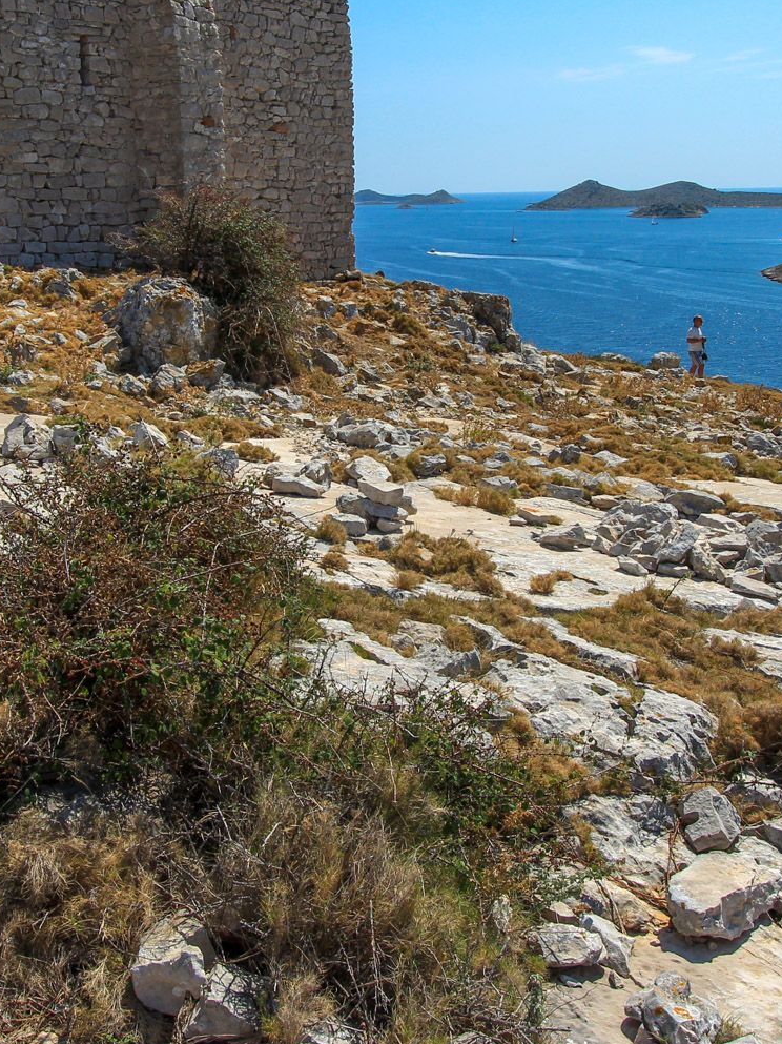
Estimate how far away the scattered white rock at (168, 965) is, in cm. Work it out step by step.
Endpoints: (191, 917), (153, 1011)
Real size ~ 33.9 cm
Size in pixels = sqrt((191 - 153)**2 + (1011 - 917)**2) = 101 px
Focal length ~ 1010 px
Depth = focal length * real size / size in pixels = 1010 * 33.9 / 101 = 339.0 cm
